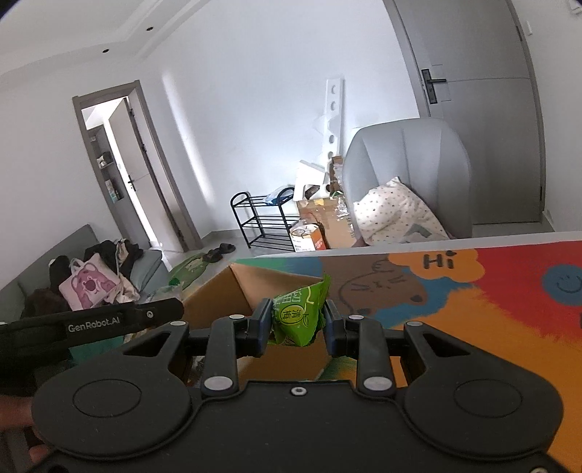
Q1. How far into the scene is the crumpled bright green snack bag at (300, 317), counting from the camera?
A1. 12.6 centimeters

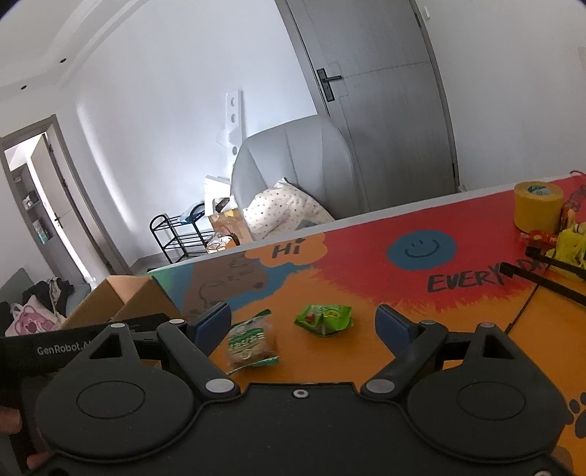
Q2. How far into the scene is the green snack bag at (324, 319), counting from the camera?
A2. 26.4 centimeters

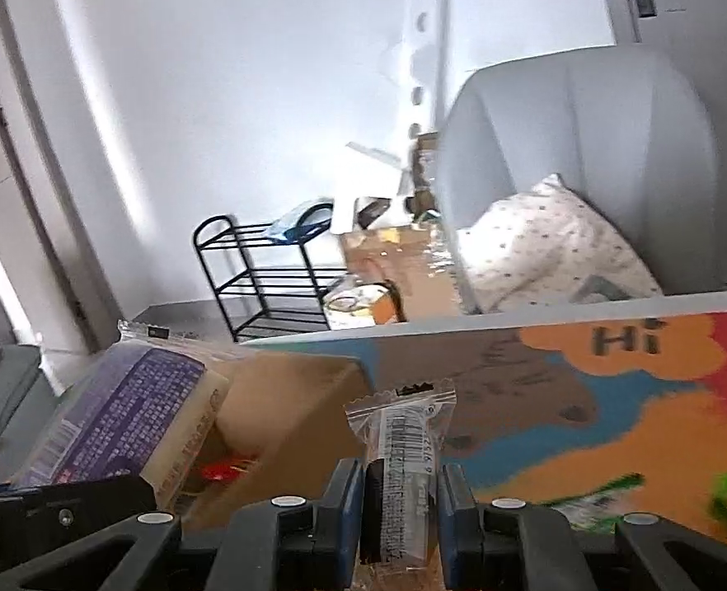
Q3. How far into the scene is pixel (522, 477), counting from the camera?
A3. 33.5 centimeters

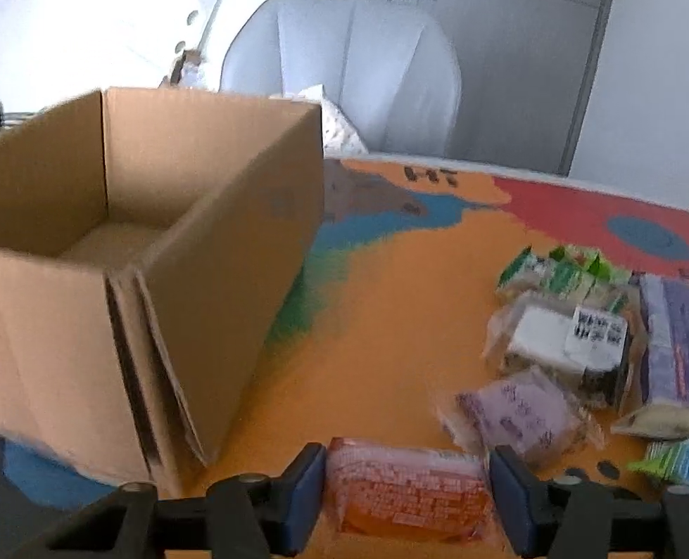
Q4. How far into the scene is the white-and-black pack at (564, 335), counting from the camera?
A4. 24.6 centimeters

